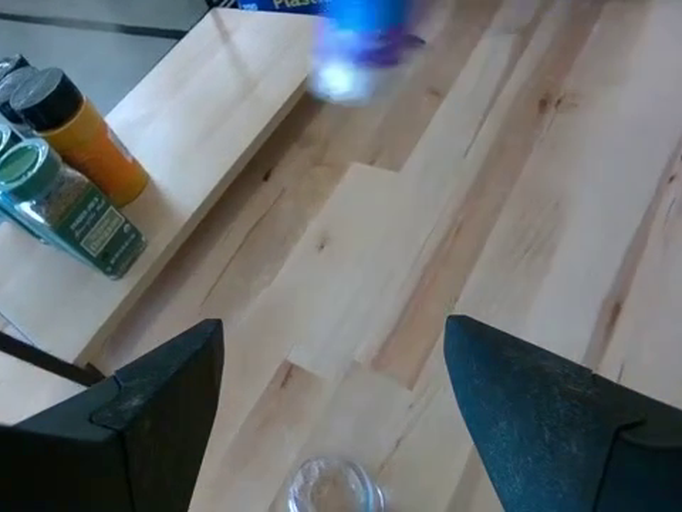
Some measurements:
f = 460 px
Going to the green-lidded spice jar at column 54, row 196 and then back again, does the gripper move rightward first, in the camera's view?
No.

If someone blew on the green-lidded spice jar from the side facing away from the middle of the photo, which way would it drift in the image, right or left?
Right.

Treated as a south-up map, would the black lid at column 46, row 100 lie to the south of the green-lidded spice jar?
Yes.

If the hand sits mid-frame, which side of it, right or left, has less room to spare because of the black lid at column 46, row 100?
Left.

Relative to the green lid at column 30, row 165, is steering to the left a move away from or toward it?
Toward.

